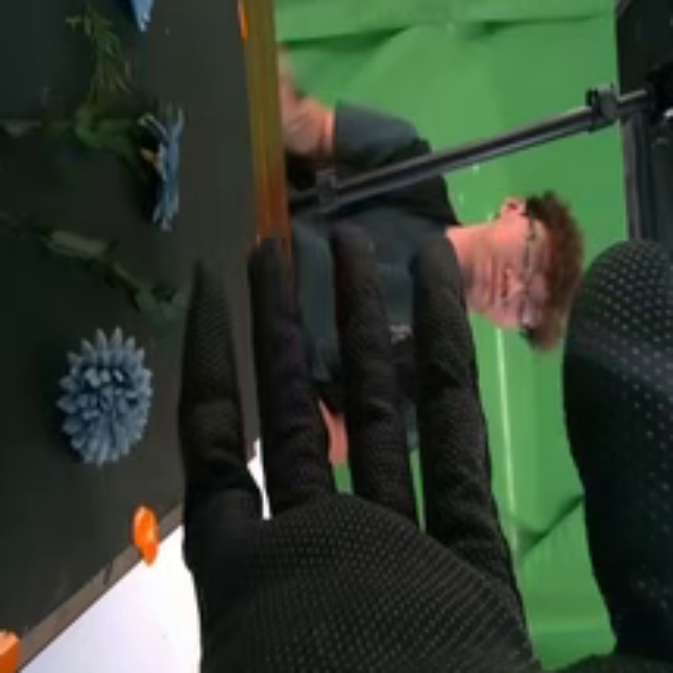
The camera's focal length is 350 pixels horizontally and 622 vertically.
**which one is more distant the spot at pixel (201, 70) or the round blue flower at (104, 399)
(1) the round blue flower at (104, 399)
(2) the spot at pixel (201, 70)**
(2)

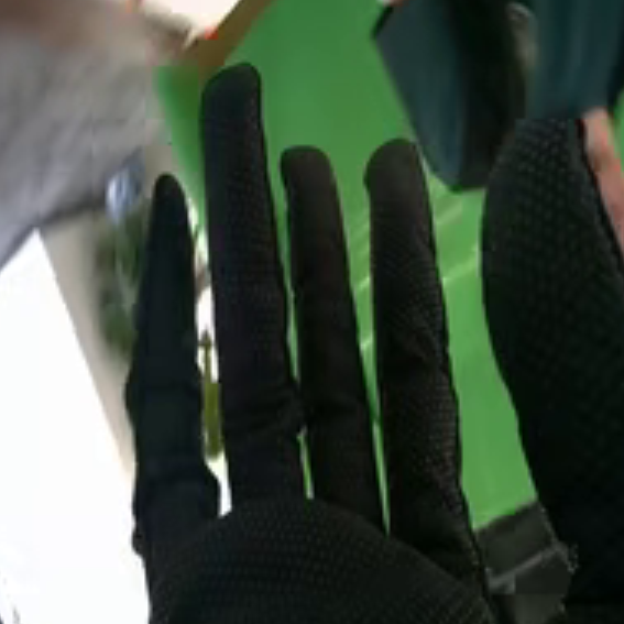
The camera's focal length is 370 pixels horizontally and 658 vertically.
**which one is more distant the spot at pixel (137, 609) or the green cloth at (503, 447)
(1) the spot at pixel (137, 609)
(2) the green cloth at (503, 447)**
(1)

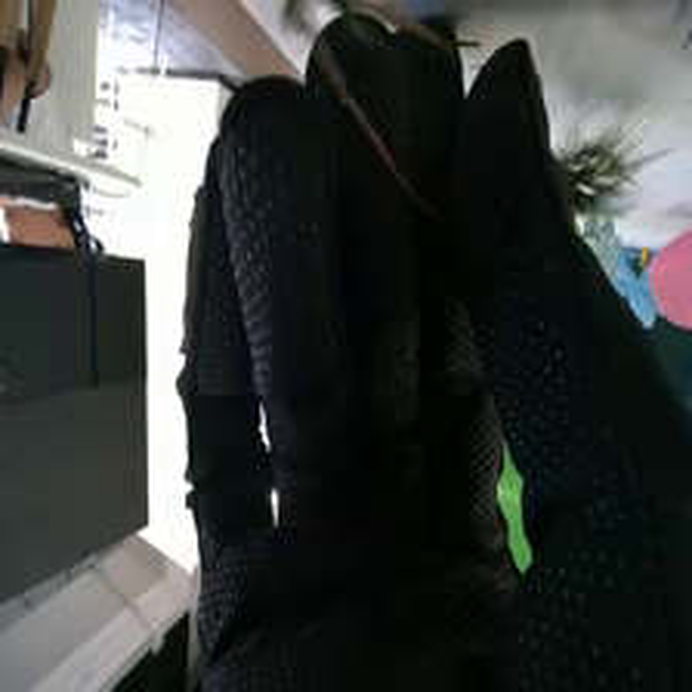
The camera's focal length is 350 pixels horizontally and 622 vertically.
**which one is more distant the spot at pixel (143, 313) or the spot at pixel (41, 514)
(1) the spot at pixel (143, 313)
(2) the spot at pixel (41, 514)**
(1)

